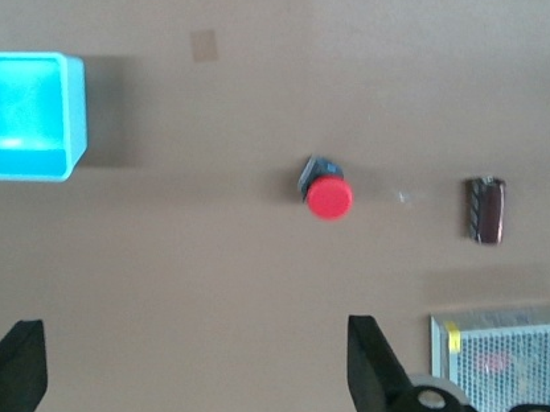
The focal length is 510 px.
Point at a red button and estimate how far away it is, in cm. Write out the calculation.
Pixel: (328, 196)
Endpoints: (307, 193), (351, 202)
Size in pixels = sqrt((351 - 307)**2 + (202 - 193)**2) = 45 px
Real size ~ 3.8 cm
Distance = focal length * real size / size in pixels = 510 * 3.8 / 45 = 43.1 cm
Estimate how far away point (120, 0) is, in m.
0.479
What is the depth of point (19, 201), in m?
0.520
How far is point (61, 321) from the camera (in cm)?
54.5
